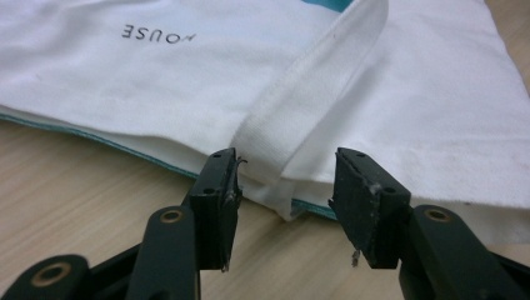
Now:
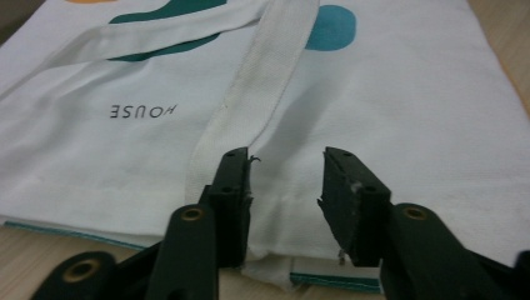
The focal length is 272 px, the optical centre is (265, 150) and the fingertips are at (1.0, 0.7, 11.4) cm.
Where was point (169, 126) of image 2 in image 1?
[185, 52]
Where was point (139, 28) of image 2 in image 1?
out of view
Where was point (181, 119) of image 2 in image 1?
[199, 47]
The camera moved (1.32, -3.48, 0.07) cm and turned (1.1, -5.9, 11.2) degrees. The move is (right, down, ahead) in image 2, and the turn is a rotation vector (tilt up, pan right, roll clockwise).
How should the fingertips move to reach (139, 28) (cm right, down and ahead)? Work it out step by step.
In image 1: out of view, so can't triangulate
Depth by eye: about 26.5 cm
Right of the camera: about -12.4 cm
Down from the camera: about -12.0 cm
From the fingertips = (right, down, depth) - fingertips = (-12.4, -12.0, 26.5) - (1.0, 0.7, 11.4) = (-13.4, -12.7, 15.1) cm
If I closed now, would that point be between the fingertips? no
